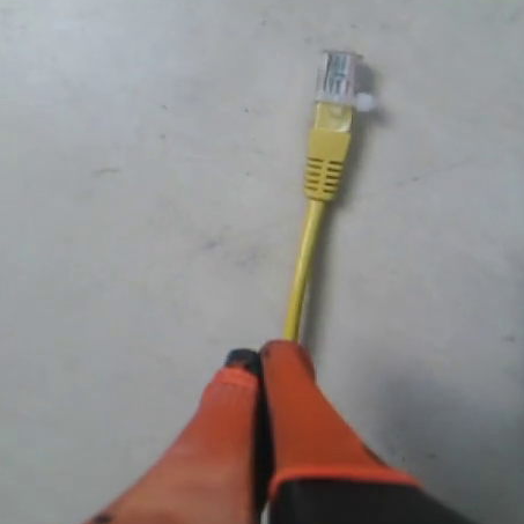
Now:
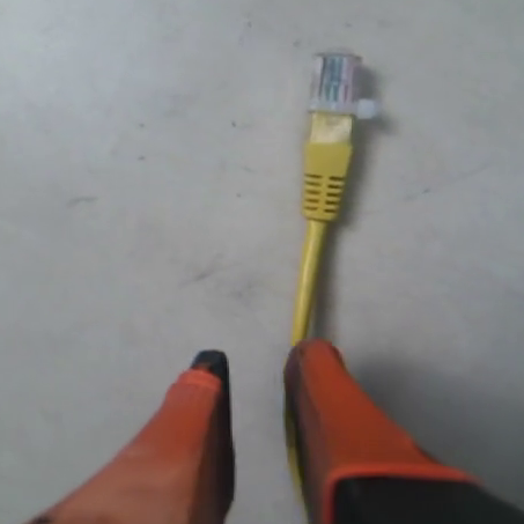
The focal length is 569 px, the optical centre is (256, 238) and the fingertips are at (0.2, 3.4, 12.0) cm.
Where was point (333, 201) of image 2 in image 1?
[332, 183]
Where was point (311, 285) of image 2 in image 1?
[309, 257]
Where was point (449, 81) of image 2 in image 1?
[442, 80]
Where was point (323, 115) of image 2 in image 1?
[326, 105]
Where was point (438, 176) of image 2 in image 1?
[428, 165]
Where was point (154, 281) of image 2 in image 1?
[168, 248]
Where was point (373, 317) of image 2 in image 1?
[362, 290]
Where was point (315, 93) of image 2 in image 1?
[320, 85]
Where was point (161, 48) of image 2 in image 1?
[184, 39]
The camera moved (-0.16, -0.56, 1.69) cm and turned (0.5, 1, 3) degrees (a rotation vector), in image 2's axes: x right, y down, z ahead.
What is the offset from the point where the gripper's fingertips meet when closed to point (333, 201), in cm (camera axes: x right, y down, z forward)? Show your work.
Same point in image 1: (332, 183)
Lens distortion: small
Corrected for the turn = (332, 183) rotated by (-0.5, -1, -3) degrees = (319, 184)
Shift in y = 184 - 201 = -17 px
Pixels from centre = 184 - 238 = -54 px
Depth = (focal length * move down - pixels from centre * move ahead) / shift = (569 * (-0.56) - (-54) * 1.69) / (-17) = (-318.64 - (-91.26)) / (-17) = -227.38 / (-17) = 13.4 cm
Right of the camera = (x - centre x) * depth / focal length = (333 - 256) * 13.4 / 569 = 1.8 cm
Down from the camera = (y - centre y) * depth / focal length = (201 - 238) * 13.4 / 569 = -0.9 cm
From the fingertips = (right, down, depth) - fingertips = (1.8, -0.9, 13.4) - (0.2, 3.4, 12.0) = (1.6, -4.3, 1.4) cm
Is that point where the fingertips would close? no
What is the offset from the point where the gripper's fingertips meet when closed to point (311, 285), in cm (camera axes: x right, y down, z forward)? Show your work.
Same point in image 1: (309, 257)
Lens distortion: small
Corrected for the turn = (309, 257) rotated by (-0.5, -1, -3) degrees = (300, 259)
Shift in y = 259 - 285 = -26 px
Pixels from centre = 259 - 238 = 21 px
Depth = (focal length * move down - pixels from centre * move ahead) / shift = (569 * (-0.56) - 21 * 1.69) / (-26) = (-318.64 - 35.49) / (-26) = -354.13 / (-26) = 13.6 cm
Right of the camera = (x - centre x) * depth / focal length = (311 - 256) * 13.6 / 569 = 1.3 cm
Down from the camera = (y - centre y) * depth / focal length = (285 - 238) * 13.6 / 569 = 1.1 cm
From the fingertips = (right, down, depth) - fingertips = (1.3, 1.1, 13.6) - (0.2, 3.4, 12.0) = (1.1, -2.3, 1.6) cm
Is that point where the fingertips would close? no
